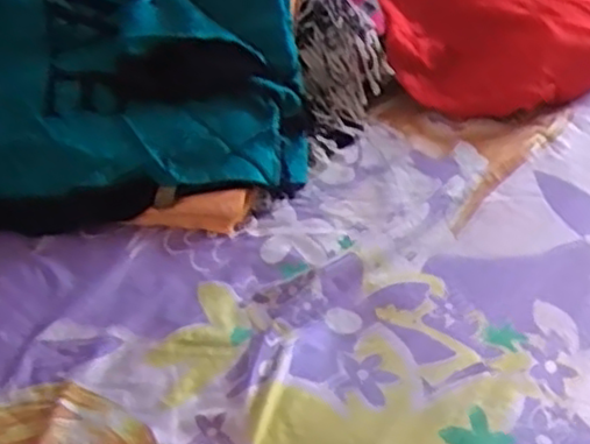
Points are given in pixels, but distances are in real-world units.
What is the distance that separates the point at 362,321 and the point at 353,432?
0.409 ft

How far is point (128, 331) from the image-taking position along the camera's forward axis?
734 millimetres

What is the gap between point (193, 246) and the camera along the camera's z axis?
0.821 metres

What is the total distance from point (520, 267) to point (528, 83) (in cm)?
24.7

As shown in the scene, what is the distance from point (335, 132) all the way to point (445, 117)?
13.1 centimetres

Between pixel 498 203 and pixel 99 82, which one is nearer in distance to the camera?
pixel 498 203

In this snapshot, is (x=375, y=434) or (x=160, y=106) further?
(x=160, y=106)

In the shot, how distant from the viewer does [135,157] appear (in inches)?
33.68

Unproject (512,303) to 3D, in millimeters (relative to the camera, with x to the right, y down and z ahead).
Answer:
(192, 72, 710)

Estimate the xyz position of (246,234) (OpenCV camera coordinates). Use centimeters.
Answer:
(-4.9, 1.3, 82.6)

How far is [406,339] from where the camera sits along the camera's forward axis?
699 millimetres

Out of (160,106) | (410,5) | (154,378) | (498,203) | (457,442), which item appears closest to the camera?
(457,442)

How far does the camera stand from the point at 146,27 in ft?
3.003

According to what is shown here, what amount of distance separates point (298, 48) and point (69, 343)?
410 mm

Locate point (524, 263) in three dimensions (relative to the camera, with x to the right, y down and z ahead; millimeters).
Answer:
(212, 39, 745)

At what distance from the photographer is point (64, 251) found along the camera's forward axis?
2.769 feet

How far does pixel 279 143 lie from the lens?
87.8 cm

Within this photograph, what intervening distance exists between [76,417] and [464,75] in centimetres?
56.8

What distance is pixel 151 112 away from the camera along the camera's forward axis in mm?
893

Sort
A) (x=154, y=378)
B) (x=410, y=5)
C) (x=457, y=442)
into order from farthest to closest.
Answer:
(x=410, y=5)
(x=154, y=378)
(x=457, y=442)

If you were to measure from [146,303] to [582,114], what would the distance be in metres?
0.505

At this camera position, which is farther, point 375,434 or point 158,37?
point 158,37

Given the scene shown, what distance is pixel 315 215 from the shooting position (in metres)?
0.831
